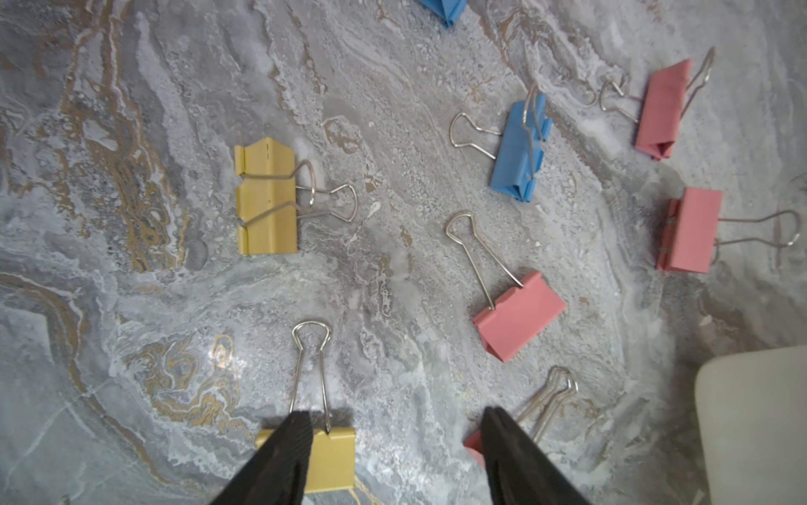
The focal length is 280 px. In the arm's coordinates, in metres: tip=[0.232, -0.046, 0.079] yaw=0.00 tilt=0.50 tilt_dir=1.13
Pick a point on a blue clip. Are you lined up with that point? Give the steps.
Blue clip: pixel (519, 158)
Where the gripper would land: (369, 351)
Error right in the image ≈ 0.082 m
Error up in the image ≈ 0.100 m
Image right, in the arm's axes = (cos(yaw), sin(yaw)) = (cos(0.00), sin(0.00)) = (1.000, 0.000)
Image up, in the arm's axes = (-sin(yaw), cos(yaw)) = (0.000, 1.000)
Move = error right * image right + error up * image up = 0.082 * (1.000, 0.000) + 0.100 * (0.000, 1.000) = (0.082, 0.100) m
Target = tip + move = (0.232, -0.046) + (0.082, 0.100) = (0.314, 0.054) m
Length of the move = sqrt(0.082^2 + 0.100^2) = 0.129 m
Lined up (within 0.02 m)? 0.129 >= 0.02, so no
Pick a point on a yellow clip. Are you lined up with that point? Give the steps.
Yellow clip: pixel (267, 235)
Where the gripper would land: (369, 351)
Error right in the image ≈ -0.049 m
Error up in the image ≈ 0.059 m
Image right, in the arm's axes = (cos(yaw), sin(yaw)) = (cos(0.00), sin(0.00)) = (1.000, 0.000)
Image up, in the arm's axes = (-sin(yaw), cos(yaw)) = (0.000, 1.000)
Move = error right * image right + error up * image up = -0.049 * (1.000, 0.000) + 0.059 * (0.000, 1.000) = (-0.049, 0.059) m
Target = tip + move = (0.232, -0.046) + (-0.049, 0.059) = (0.183, 0.013) m
Length of the move = sqrt((-0.049)^2 + 0.059^2) = 0.077 m
Lined up (within 0.02 m)? 0.077 >= 0.02, so no
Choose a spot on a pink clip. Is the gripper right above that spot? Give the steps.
Pink clip: pixel (693, 213)
Where the gripper would land: (369, 351)
Error right in the image ≈ 0.204 m
Error up in the image ≈ 0.074 m
Image right, in the arm's axes = (cos(yaw), sin(yaw)) = (cos(0.00), sin(0.00)) = (1.000, 0.000)
Image up, in the arm's axes = (-sin(yaw), cos(yaw)) = (0.000, 1.000)
Move = error right * image right + error up * image up = 0.204 * (1.000, 0.000) + 0.074 * (0.000, 1.000) = (0.204, 0.074) m
Target = tip + move = (0.232, -0.046) + (0.204, 0.074) = (0.436, 0.028) m
Length of the move = sqrt(0.204^2 + 0.074^2) = 0.217 m
Lined up (within 0.02 m)? 0.217 >= 0.02, so no
